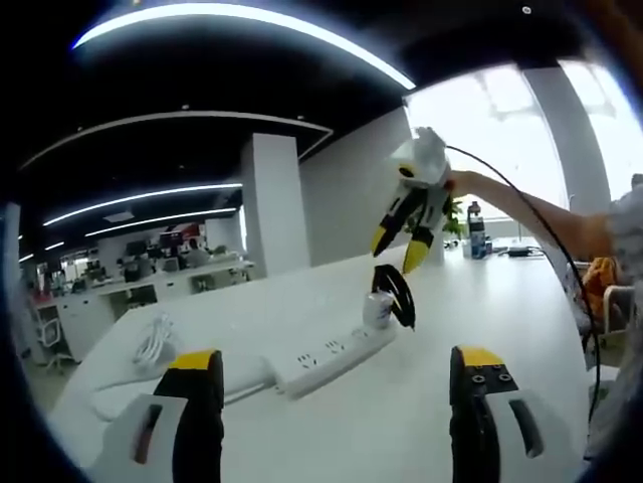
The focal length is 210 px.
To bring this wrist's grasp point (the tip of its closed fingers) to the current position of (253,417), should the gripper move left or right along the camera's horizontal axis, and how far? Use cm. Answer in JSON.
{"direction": "left", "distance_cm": 8.0}

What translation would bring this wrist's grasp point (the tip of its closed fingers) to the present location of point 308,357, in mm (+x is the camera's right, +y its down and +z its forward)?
(-26, 79, 119)

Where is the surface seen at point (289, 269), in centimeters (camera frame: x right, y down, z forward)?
(-59.4, 21.7, 300.2)

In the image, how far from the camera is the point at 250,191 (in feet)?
9.243

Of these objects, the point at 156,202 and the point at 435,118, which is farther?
the point at 156,202

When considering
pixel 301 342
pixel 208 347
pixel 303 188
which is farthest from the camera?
pixel 303 188

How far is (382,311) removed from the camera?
30.0cm

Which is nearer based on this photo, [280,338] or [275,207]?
[280,338]

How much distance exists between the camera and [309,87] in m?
1.967

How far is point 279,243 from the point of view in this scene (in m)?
2.898

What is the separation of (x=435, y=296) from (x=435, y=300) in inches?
1.07

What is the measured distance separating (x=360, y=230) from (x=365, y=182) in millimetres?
720

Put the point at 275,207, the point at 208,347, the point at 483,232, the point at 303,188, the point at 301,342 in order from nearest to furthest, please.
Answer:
1. the point at 301,342
2. the point at 208,347
3. the point at 483,232
4. the point at 275,207
5. the point at 303,188

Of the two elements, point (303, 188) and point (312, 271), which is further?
point (303, 188)

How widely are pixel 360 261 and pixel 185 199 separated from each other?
16.261ft

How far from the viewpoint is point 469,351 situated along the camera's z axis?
0.284 feet

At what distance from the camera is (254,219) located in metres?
2.835

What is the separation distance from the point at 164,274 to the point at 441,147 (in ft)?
10.394

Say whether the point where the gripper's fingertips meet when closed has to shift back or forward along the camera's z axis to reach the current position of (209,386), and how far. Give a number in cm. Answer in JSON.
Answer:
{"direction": "back", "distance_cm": 6.0}

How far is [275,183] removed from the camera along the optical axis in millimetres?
2831

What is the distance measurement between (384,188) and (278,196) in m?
1.461

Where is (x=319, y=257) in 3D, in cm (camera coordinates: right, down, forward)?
(-21.4, 5.9, 397.7)

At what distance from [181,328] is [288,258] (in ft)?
8.493

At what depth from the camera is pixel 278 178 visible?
2852mm

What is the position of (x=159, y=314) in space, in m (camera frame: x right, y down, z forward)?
(-0.591, 0.207, 0.531)

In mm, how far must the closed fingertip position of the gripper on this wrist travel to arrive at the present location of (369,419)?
117

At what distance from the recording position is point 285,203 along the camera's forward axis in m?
2.936
